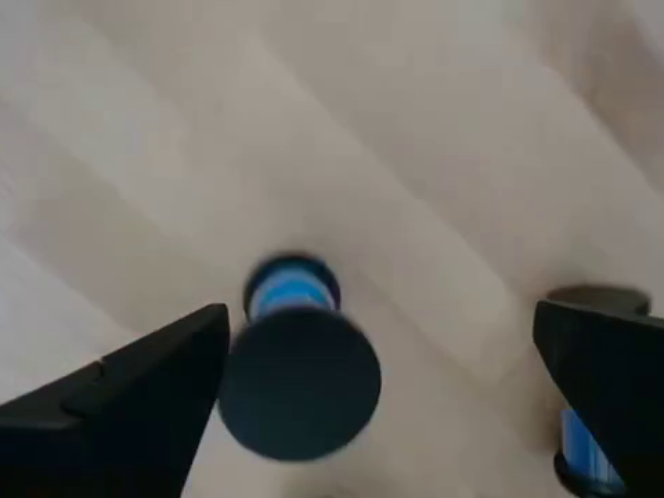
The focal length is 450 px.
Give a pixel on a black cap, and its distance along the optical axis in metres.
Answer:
(300,374), 0.128 metres

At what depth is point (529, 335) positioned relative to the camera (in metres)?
0.24

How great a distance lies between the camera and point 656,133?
231mm

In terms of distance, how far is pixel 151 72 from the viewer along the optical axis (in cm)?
20.4

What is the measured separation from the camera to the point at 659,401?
70mm

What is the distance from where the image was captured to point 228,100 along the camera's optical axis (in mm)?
209

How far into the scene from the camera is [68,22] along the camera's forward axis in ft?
0.65

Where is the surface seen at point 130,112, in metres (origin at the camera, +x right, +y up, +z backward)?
(-0.091, 0.062, -0.206)

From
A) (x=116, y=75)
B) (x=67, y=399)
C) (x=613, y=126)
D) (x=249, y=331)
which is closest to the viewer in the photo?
(x=67, y=399)

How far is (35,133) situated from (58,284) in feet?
0.23

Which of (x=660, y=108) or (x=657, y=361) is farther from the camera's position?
(x=660, y=108)

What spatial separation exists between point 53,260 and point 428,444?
212 millimetres

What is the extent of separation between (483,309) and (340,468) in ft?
0.38

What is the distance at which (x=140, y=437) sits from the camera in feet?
0.23

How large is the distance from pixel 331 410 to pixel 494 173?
0.501ft

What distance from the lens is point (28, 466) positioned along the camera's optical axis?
50mm

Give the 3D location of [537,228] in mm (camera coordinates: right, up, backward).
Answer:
(108, 11, -233)

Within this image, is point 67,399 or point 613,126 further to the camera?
point 613,126
